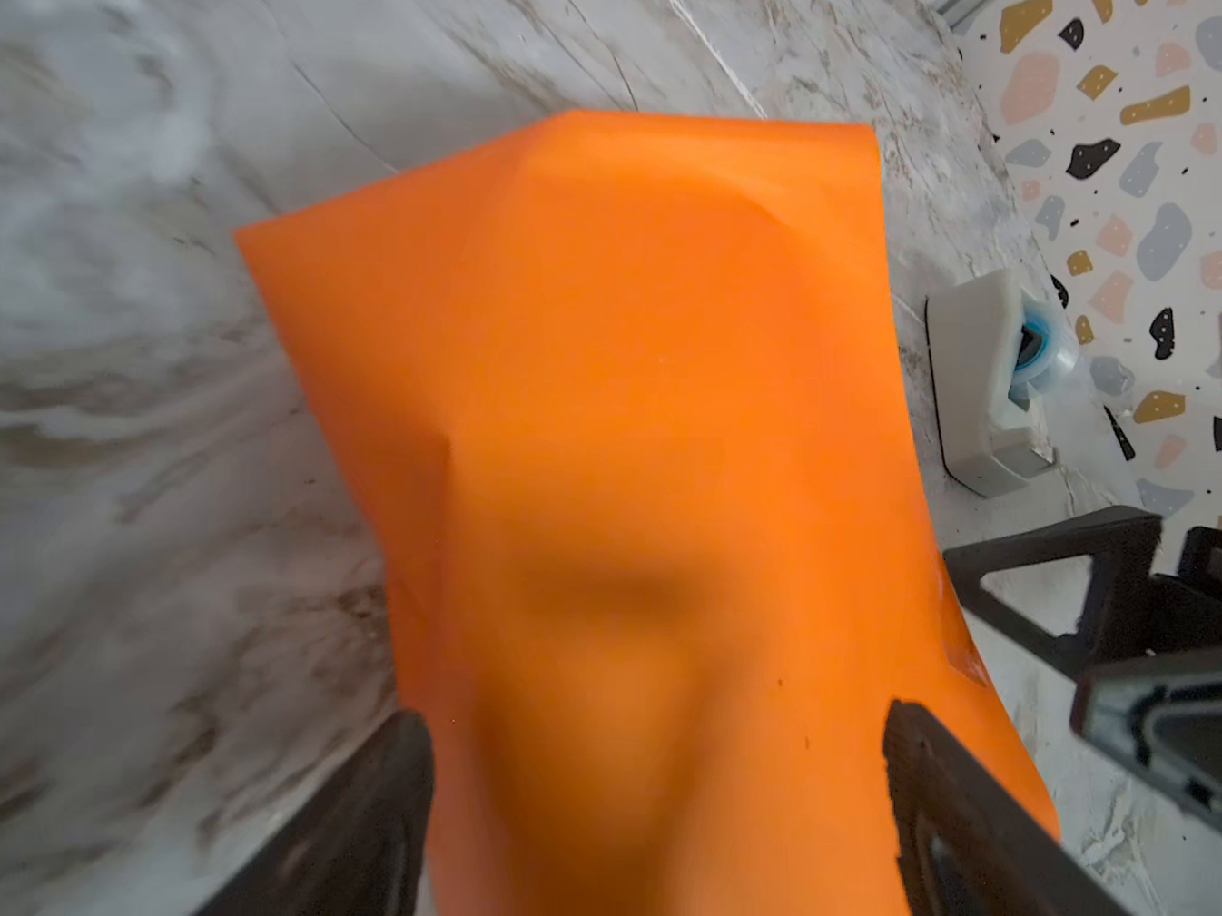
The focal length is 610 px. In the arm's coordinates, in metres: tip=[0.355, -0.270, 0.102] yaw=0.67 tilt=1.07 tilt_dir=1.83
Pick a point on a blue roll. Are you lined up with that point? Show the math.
Blue roll: at (1049, 350)
Where the gripper would land if it went straight down: (618, 738)
Error right in the image ≈ 0.271 m
Error up in the image ≈ 0.169 m
Image right, in the arm's axes = (cos(yaw), sin(yaw)) = (cos(0.67), sin(0.67)) = (0.784, 0.621)
Image up, in the arm's axes = (-sin(yaw), cos(yaw)) = (-0.621, 0.784)
Move = error right × image right + error up × image up = 0.271 × (0.784, 0.621) + 0.169 × (-0.621, 0.784) = (0.108, 0.301) m
New position = tip + move = (0.355, -0.270) + (0.108, 0.301) = (0.463, 0.031) m
Length of the move = √(0.108² + 0.301²) = 0.320 m
Lined up (within 0.02 m)? 0.320 ≥ 0.02, so no
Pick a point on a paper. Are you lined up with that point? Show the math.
Paper: at (605, 393)
Where the gripper would land if it went straight down: (618, 738)
Error right in the image ≈ -0.011 m
Error up in the image ≈ 0.056 m
Image right, in the arm's axes = (cos(yaw), sin(yaw)) = (cos(0.67), sin(0.67)) = (0.784, 0.621)
Image up, in the arm's axes = (-sin(yaw), cos(yaw)) = (-0.621, 0.784)
Move = error right × image right + error up × image up = -0.011 × (0.784, 0.621) + 0.056 × (-0.621, 0.784) = (-0.043, 0.037) m
New position = tip + move = (0.355, -0.270) + (-0.043, 0.037) = (0.312, -0.233) m
Length of the move = √((-0.043)² + 0.037²) = 0.057 m
Lined up (within 0.02 m)? 0.057 ≥ 0.02, so no
